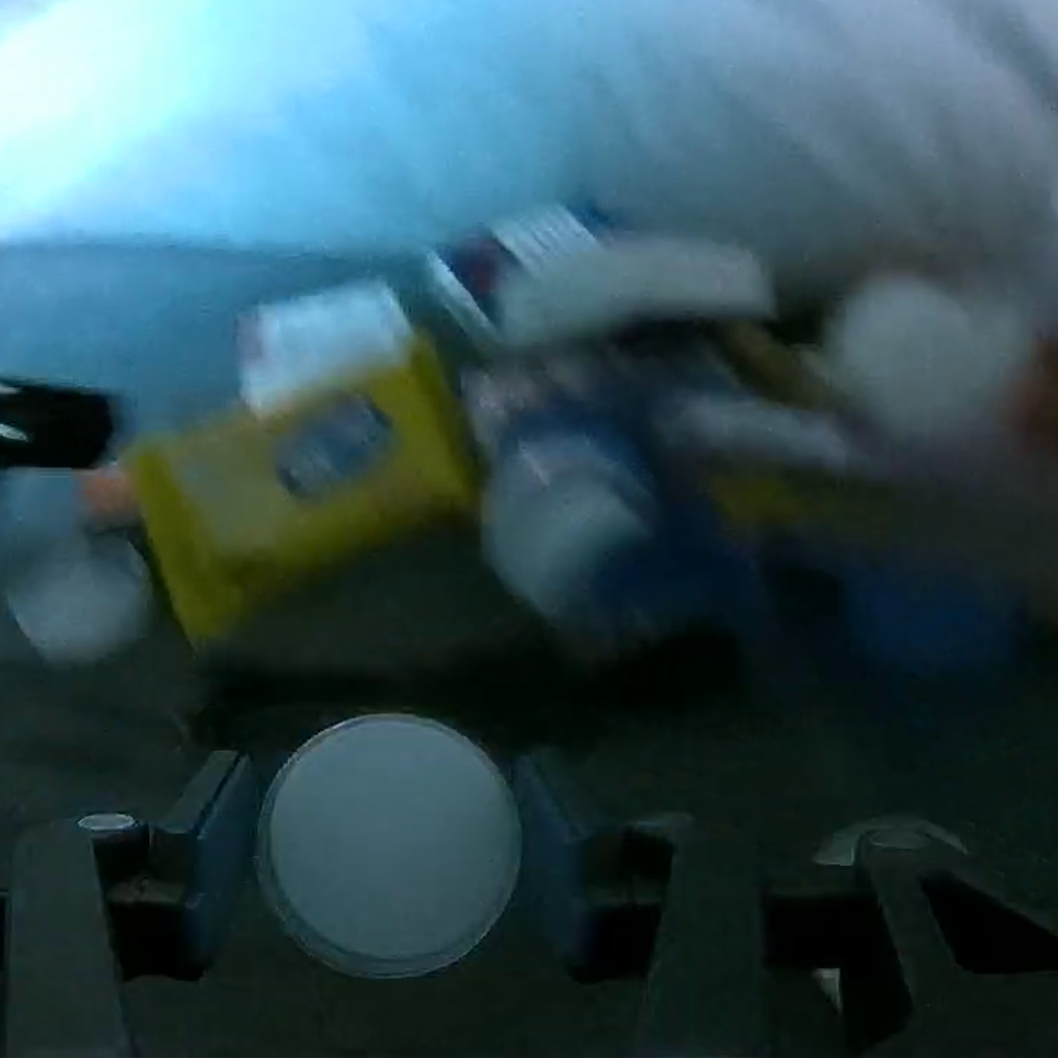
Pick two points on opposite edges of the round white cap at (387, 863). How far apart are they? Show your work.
Real span: about 3.3 cm
Endpoints: (376, 977), (403, 715)
Apparent span = sqrt((403 - 376)^2 + (977 - 715)^2) = 263 px
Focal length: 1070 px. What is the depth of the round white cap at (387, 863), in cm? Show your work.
Distance from the camera = focal length * real span / apparent span = 1070 * 3.3 / 263 = 13.4 cm
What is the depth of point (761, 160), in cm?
34.6
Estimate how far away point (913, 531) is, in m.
0.198
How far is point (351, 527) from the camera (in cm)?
27.6
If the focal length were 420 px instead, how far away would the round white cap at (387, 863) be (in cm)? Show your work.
Distance from the camera = focal length * real span / apparent span = 420 * 3.3 / 263 = 5.3 cm
